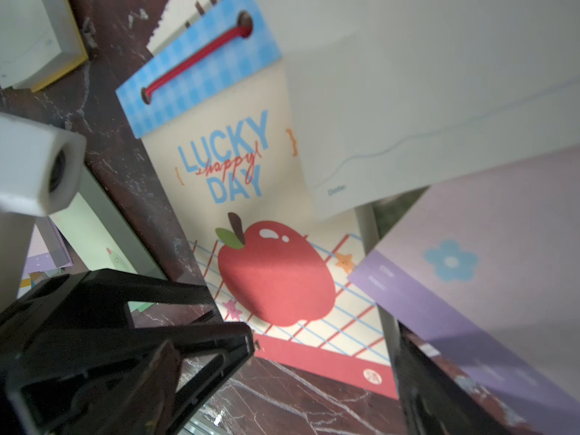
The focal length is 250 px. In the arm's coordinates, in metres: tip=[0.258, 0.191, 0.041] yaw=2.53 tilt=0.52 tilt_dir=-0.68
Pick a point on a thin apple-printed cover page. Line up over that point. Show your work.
Thin apple-printed cover page: at (278, 261)
Where the gripper would land: (306, 317)
Error right in the picture ≈ -0.013 m
Error up in the picture ≈ 0.024 m
Picture right, in the arm's axes = (cos(yaw), sin(yaw)) = (cos(2.53), sin(2.53)) = (-0.819, 0.574)
Picture up, in the arm's axes = (-sin(yaw), cos(yaw)) = (-0.574, -0.819)
Move = error right × picture right + error up × picture up = -0.013 × (-0.819, 0.574) + 0.024 × (-0.574, -0.819) = (-0.003, -0.027) m
Goal = tip + move = (0.258, 0.191) + (-0.003, -0.027) = (0.255, 0.164) m
Length of the move = √((-0.003)² + (-0.027)²) = 0.027 m
Lined up before the move (within 0.02 m)? 0.027 ≥ 0.02, so no
